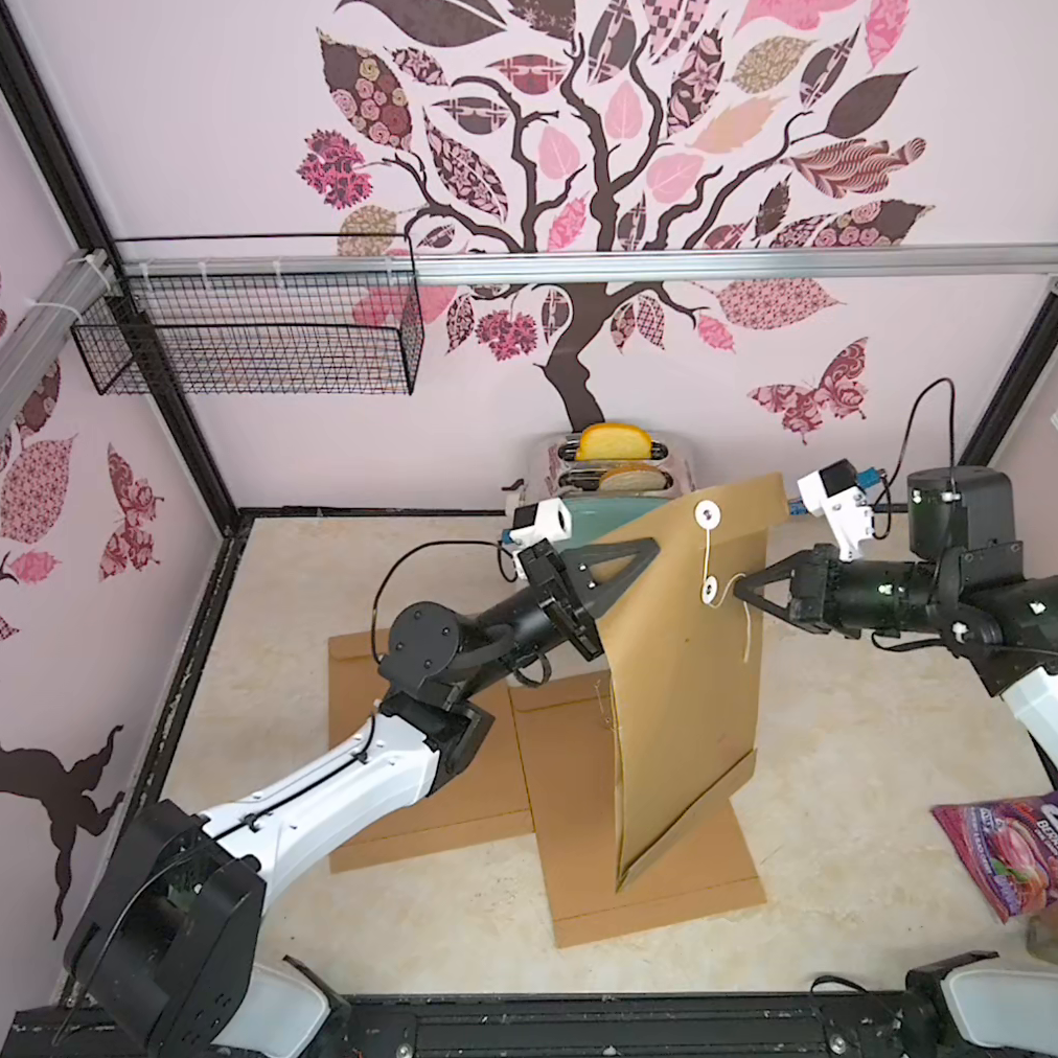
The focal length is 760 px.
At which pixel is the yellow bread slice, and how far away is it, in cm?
(611, 441), 104.3 cm
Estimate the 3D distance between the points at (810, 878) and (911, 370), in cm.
71.7
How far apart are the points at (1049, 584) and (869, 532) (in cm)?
15.3
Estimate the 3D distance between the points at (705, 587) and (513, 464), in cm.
60.4
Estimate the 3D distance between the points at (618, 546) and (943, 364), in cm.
72.6
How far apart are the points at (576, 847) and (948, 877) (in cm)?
42.6
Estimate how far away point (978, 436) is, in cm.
115.1
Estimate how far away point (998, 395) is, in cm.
109.1
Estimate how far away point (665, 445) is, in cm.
105.8
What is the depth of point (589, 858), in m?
0.881
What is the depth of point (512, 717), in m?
0.990
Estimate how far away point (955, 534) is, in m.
0.541
